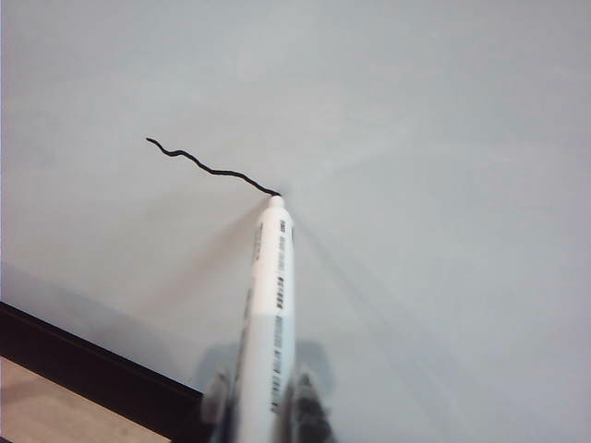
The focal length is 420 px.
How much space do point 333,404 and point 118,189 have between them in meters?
0.192

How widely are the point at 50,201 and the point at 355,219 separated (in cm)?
22.5

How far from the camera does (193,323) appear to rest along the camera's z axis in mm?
288

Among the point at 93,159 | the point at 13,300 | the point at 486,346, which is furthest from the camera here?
the point at 13,300

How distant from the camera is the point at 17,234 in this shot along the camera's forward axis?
0.326 metres

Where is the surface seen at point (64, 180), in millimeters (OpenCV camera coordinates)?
(-160, -27, 286)

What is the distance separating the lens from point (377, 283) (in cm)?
20.9

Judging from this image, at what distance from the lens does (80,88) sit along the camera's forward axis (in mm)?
259

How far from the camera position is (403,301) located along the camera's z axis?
20.6cm

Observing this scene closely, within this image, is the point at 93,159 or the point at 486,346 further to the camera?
the point at 93,159

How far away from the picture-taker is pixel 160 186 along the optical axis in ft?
0.843

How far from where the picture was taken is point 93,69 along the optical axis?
252 mm

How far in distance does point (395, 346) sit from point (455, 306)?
4.1cm

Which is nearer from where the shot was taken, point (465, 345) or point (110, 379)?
point (465, 345)

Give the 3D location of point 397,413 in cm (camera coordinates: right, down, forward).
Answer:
(5.6, 11.2, 24.4)

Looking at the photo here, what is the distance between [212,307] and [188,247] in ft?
0.141

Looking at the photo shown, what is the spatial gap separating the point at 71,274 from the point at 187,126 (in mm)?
169

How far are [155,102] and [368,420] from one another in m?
0.227

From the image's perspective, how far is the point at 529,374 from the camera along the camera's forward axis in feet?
0.649

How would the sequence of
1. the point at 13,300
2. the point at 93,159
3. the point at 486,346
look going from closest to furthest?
1. the point at 486,346
2. the point at 93,159
3. the point at 13,300

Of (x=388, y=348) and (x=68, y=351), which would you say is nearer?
(x=388, y=348)

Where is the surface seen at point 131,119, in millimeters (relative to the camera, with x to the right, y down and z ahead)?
(-100, -60, 250)

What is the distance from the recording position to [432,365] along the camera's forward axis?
217mm
